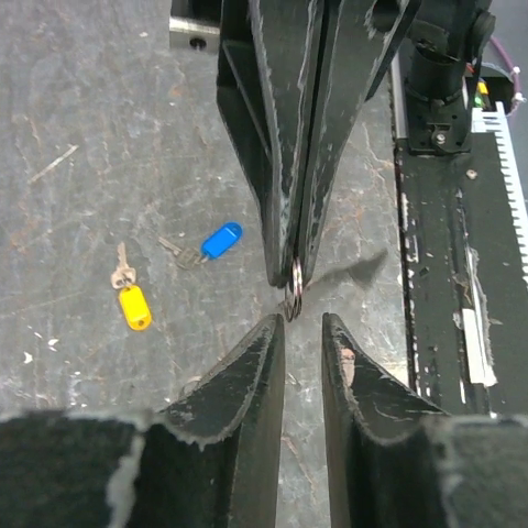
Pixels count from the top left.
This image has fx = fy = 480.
Of the gripper's left or right sides in the wrist camera view, which one has the yellow-tagged key at [133, 303]?
(A) right (B) left
Answer: (B)
Suppose the yellow-tagged key at [133, 303] is dragged straight away from the blue key at [223, 239]. Which way does it move in the camera's view, right or left?
(A) right (B) left
Answer: (B)
